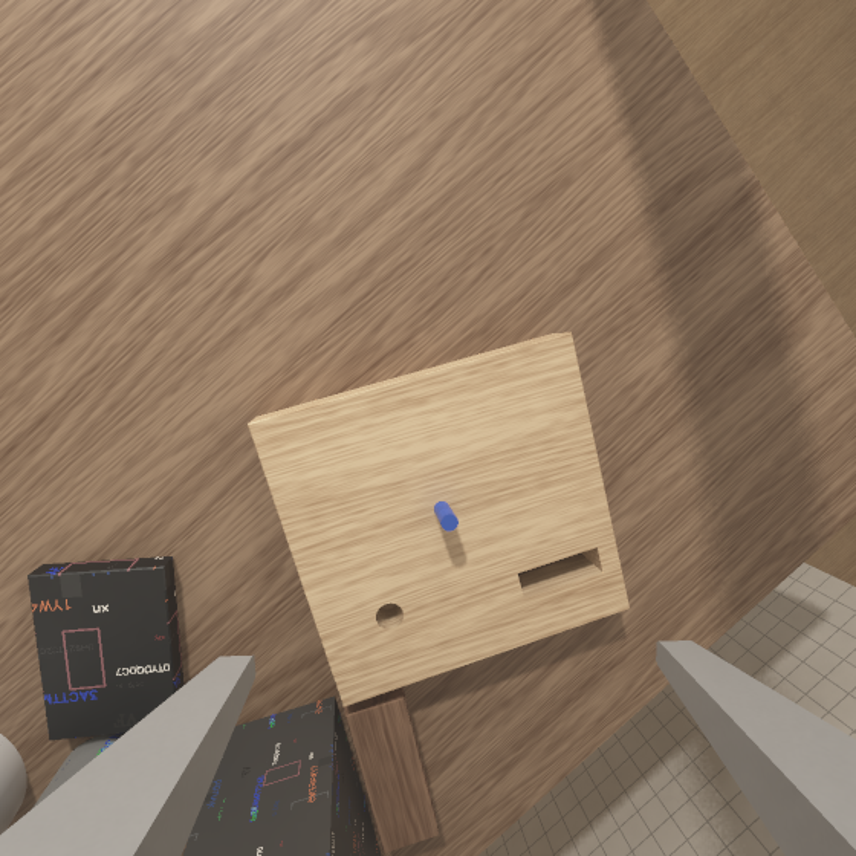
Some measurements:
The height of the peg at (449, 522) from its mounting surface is 2.4 cm.
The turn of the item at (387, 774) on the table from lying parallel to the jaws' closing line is 79°.
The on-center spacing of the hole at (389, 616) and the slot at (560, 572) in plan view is 10.5 cm.
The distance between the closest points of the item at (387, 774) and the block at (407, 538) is 1.1 cm.
